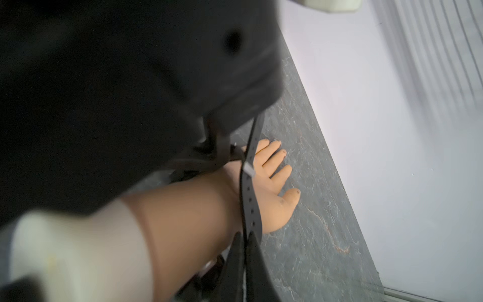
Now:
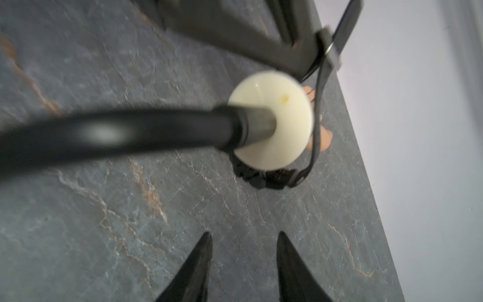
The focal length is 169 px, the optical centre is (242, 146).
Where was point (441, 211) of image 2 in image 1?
[393, 180]
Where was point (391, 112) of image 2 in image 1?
[345, 99]
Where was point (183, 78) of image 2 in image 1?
moved
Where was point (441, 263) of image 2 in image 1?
[397, 225]
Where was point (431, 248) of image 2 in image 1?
[389, 213]
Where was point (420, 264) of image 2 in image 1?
[383, 230]
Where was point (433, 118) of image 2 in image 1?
[378, 101]
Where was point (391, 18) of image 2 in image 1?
[336, 15]
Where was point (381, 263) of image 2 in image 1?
[354, 237]
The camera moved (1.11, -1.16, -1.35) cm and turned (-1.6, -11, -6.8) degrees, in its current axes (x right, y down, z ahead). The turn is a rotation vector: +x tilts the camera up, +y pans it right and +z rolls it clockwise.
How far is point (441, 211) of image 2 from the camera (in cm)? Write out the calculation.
Match in image 1: (393, 180)
Lens distortion: small
With the camera's turn undone = (393, 180) rotated by (1.6, 11, 6.8) degrees = (456, 206)
Parallax in x = 456 - 441 = 15 px
Pixels from centre = 456 - 242 = 214 px
Depth = (focal length * move right - pixels from centre * move ahead) / parallax = (169 * 1.11 - 214 * (-1.35)) / 15 = (187.59 - (-288.9)) / 15 = 476.49 / 15 = 31.8 cm
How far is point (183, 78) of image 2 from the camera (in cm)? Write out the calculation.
Match in image 1: it moved, so can't triangulate
Depth ≈ 18.1 cm
